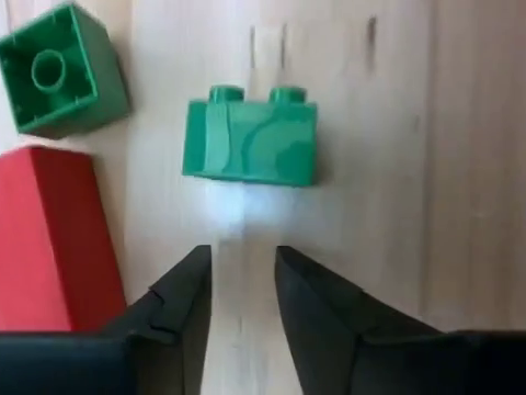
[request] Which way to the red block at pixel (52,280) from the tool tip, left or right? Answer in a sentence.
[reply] Relative to the gripper, the red block at pixel (52,280) is on the left.
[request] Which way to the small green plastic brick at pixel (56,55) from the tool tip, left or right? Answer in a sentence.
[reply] Relative to the gripper, the small green plastic brick at pixel (56,55) is on the left.
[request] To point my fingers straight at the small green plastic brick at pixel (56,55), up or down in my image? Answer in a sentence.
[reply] In the wrist camera image, pointing straight at the small green plastic brick at pixel (56,55) requires the gripper to move up.
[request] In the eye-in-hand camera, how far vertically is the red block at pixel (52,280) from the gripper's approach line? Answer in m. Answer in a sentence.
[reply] Relative to where the jaws point in the wrist view, the red block at pixel (52,280) is 0.002 m down.
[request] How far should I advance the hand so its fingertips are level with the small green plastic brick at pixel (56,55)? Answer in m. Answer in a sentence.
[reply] For the fingertips to be even with the small green plastic brick at pixel (56,55), the arm must advance 0.024 m.
